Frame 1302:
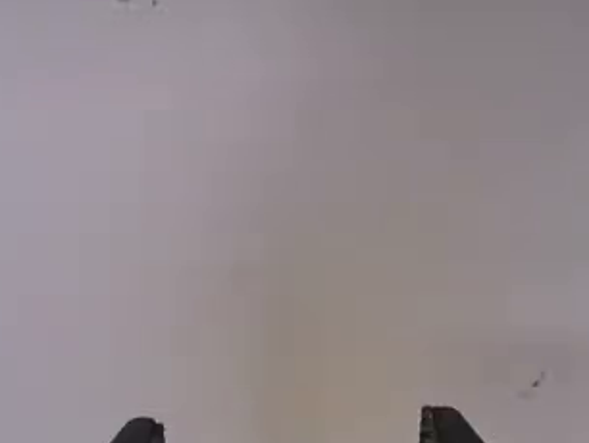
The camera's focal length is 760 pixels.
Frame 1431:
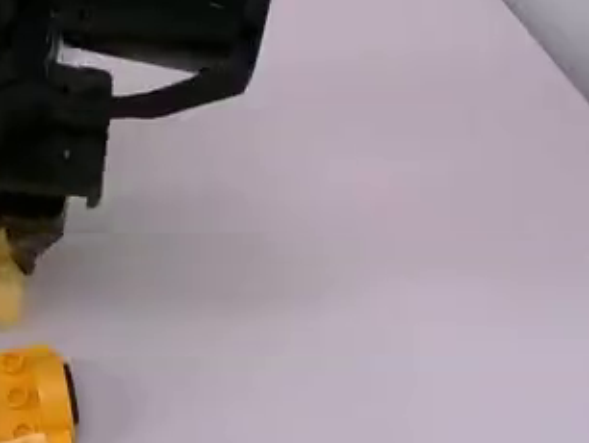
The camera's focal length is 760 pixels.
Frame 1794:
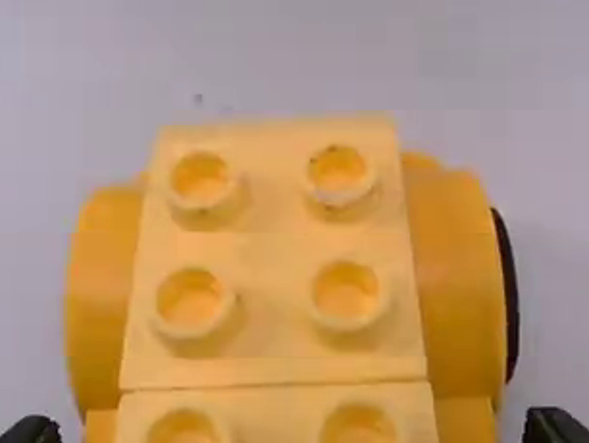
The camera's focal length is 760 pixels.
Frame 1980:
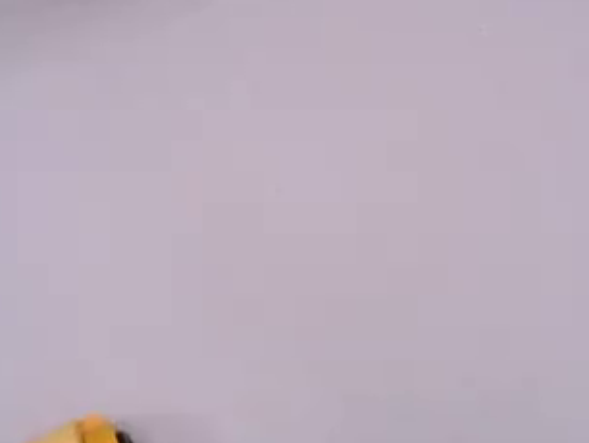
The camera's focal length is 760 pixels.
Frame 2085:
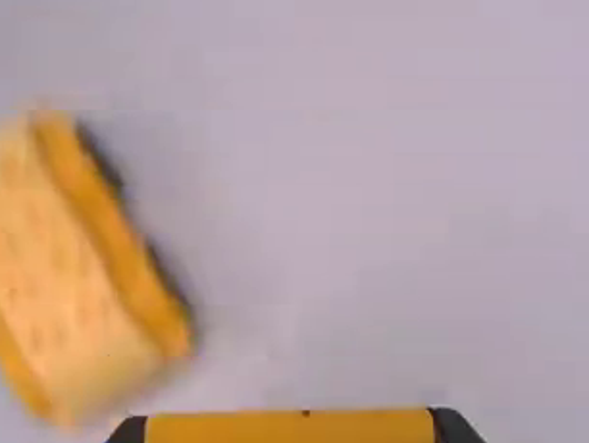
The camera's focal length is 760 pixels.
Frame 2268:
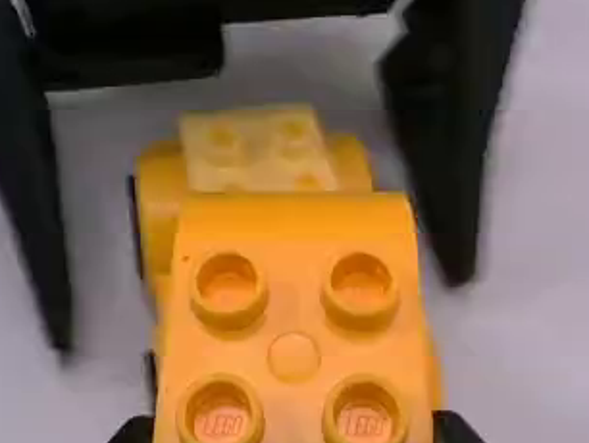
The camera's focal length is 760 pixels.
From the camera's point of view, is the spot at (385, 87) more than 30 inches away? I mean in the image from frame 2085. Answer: No
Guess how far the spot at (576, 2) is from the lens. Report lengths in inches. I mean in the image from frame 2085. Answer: Approximately 11.0 inches.
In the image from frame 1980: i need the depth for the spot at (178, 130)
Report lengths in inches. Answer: The camera is 15.2 inches from the spot at (178, 130).
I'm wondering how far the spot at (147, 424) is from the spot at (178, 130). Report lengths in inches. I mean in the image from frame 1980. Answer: Just about 5.8 inches.
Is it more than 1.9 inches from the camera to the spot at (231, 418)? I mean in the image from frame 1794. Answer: Yes
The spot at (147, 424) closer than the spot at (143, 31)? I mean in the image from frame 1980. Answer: Yes
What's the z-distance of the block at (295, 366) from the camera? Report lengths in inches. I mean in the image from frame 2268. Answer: Around 3.7 inches.
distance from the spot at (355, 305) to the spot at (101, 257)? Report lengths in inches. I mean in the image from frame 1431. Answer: 5.2 inches or so.
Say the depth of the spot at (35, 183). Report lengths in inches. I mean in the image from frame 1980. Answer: I'd say 14.6 inches.
